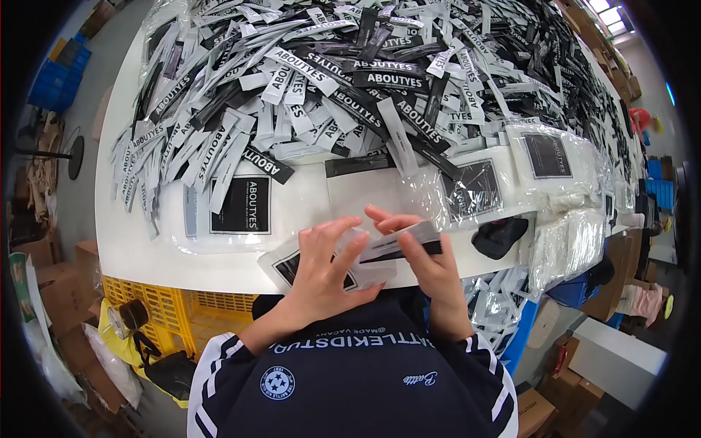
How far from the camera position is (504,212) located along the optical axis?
1.029 ft

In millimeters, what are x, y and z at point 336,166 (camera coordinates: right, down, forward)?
(-19, -73, 304)

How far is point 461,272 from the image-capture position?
1.269 ft

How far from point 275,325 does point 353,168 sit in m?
0.242

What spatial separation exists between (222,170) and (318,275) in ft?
0.671

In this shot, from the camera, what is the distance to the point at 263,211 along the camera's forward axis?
30.2cm

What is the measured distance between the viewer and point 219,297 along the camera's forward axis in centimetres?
100.6

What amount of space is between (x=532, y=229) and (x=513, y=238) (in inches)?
2.06

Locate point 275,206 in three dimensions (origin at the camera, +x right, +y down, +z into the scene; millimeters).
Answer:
(-107, -18, 309)

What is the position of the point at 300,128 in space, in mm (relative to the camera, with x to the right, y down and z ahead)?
(-64, -117, 269)

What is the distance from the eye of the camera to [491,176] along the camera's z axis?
1.027 ft

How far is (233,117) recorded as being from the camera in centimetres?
26.0

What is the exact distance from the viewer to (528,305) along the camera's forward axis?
0.566 metres

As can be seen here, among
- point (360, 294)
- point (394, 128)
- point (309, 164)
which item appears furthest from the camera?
point (309, 164)

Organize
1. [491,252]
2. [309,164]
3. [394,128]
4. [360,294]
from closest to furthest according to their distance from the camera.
1. [360,294]
2. [394,128]
3. [309,164]
4. [491,252]

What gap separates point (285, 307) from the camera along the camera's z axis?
10.15 inches

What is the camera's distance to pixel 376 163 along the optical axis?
32.1 cm

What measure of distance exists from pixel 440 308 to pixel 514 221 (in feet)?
0.778

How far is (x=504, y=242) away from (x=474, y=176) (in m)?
0.145

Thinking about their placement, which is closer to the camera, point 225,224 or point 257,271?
point 225,224

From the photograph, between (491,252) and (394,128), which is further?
(491,252)

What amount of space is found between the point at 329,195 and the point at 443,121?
214 millimetres
